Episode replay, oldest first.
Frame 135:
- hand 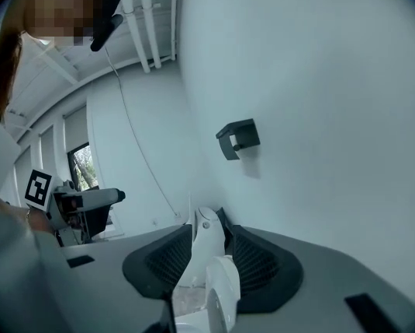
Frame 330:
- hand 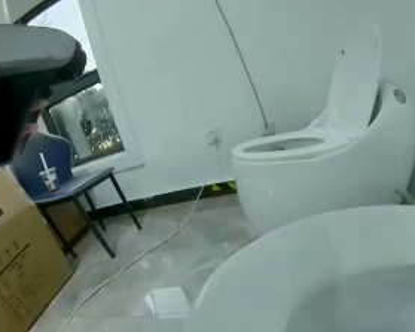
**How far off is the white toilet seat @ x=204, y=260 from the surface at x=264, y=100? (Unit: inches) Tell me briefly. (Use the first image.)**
Roughly 38 in in a straight line.

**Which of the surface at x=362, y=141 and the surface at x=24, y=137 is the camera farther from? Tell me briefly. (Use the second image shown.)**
The surface at x=362, y=141, by depth.

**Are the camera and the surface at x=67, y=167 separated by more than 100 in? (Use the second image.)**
No.

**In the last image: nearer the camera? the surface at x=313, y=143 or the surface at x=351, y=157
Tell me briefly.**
The surface at x=351, y=157.

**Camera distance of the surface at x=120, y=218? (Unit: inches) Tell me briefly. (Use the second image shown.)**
Roughly 63 in from the viewpoint.

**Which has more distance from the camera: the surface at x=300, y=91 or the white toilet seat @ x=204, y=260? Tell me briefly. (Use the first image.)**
That's the white toilet seat @ x=204, y=260.

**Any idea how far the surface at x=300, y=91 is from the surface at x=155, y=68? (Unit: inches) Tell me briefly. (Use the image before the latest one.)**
Roughly 83 in in a straight line.

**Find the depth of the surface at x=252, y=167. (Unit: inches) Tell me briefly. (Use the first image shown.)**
The surface at x=252, y=167 sits about 20 in away.

